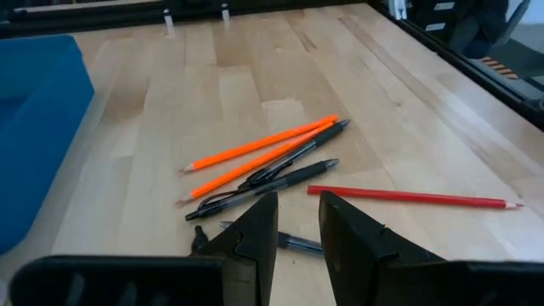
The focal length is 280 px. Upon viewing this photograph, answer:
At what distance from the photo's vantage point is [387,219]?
216 mm

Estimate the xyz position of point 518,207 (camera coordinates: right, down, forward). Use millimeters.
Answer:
(198, 42, 221)

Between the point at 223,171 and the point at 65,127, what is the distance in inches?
6.73

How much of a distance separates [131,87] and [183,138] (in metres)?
0.139

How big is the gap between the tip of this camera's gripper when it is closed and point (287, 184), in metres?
0.129

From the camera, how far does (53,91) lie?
0.259 meters

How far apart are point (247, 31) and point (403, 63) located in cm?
26.3

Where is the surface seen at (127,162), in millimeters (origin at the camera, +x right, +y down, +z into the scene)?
(-144, 7, 267)

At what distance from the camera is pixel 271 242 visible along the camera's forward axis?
7.4 centimetres

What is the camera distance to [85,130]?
303 millimetres

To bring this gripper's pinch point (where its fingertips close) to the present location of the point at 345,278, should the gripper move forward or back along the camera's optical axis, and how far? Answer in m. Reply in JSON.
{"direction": "back", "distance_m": 0.033}

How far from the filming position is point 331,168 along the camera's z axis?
255mm

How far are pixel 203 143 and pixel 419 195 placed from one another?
207 mm

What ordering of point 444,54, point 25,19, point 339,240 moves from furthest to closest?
point 25,19
point 444,54
point 339,240

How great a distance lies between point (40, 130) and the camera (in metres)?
0.235

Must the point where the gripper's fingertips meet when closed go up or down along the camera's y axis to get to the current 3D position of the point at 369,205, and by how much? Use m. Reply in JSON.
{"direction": "down", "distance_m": 0.022}

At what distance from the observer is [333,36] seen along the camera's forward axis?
0.463m

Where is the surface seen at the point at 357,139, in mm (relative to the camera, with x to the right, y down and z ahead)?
(85, -16, 283)

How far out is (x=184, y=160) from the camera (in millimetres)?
268

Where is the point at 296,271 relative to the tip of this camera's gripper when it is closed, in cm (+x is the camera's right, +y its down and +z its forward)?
(0.5, 6.1, 8.1)

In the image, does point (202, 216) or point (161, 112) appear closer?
point (202, 216)

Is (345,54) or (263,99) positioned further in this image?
(345,54)

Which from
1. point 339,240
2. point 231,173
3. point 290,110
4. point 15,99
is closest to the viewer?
point 339,240

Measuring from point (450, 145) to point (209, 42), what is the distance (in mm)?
383

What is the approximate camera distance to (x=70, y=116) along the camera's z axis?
0.286 meters

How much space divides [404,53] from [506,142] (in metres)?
0.203

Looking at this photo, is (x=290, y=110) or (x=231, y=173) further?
(x=290, y=110)
